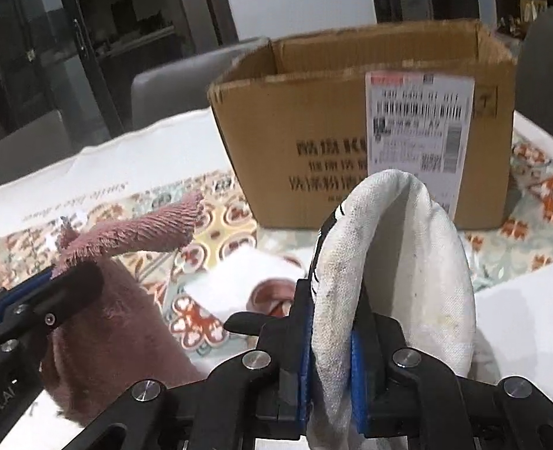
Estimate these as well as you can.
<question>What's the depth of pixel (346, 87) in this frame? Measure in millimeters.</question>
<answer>Around 228 mm.</answer>
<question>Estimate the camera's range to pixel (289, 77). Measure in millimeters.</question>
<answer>Around 238 mm.</answer>
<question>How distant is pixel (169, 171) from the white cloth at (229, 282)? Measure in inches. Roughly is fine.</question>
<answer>Around 11 in.</answer>
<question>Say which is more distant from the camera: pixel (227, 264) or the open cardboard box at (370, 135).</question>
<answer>Pixel (227, 264).</answer>
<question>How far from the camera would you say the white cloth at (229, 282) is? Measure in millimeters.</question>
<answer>Around 314 mm.</answer>
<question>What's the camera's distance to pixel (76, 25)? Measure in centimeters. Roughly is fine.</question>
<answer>Around 134 cm.</answer>
